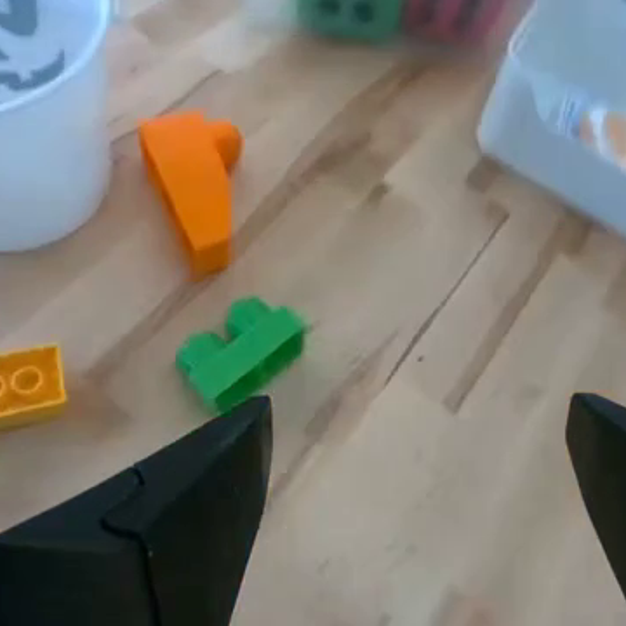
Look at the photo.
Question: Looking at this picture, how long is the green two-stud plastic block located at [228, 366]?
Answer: 2.5 inches.

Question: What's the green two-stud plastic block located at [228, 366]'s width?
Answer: 1.4 inches.

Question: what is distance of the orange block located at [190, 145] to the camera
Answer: 13.1 inches.

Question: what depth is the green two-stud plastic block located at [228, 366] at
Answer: 11.2 inches.

